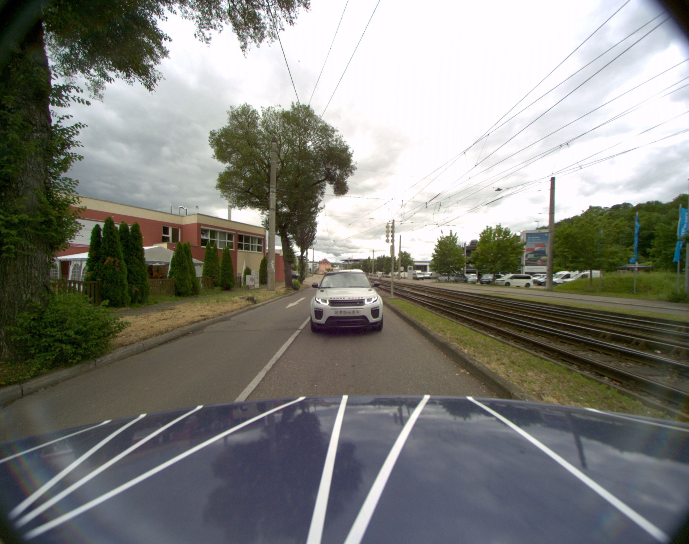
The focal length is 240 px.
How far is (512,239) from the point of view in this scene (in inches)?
1207

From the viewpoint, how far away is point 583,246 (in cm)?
2284

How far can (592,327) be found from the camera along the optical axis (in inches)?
313

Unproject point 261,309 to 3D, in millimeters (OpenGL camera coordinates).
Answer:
(-4111, -1680, -11861)

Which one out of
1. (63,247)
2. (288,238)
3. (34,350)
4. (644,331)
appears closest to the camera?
(34,350)

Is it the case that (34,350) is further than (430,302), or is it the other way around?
(430,302)

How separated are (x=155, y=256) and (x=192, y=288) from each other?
4.08 m

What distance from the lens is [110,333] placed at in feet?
14.7

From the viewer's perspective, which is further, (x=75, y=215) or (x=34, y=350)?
(x=75, y=215)

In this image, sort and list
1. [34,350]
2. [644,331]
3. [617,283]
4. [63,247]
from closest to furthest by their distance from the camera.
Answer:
[34,350] < [63,247] < [644,331] < [617,283]

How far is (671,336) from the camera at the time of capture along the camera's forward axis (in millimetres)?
6383

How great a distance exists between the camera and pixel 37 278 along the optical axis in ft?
12.2

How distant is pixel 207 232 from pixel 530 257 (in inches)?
2398

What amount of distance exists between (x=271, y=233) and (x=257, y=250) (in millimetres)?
13592

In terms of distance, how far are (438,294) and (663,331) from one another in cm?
1108

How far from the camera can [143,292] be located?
10.4 m

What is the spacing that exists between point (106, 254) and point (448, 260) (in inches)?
1749

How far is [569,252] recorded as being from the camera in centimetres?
2167

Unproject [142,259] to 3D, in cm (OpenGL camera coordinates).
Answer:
(-884, 67, -1051)

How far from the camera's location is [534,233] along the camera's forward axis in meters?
51.8

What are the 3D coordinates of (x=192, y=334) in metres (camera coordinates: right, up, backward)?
(-4.31, -1.66, -6.80)

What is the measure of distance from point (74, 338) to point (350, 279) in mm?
5844
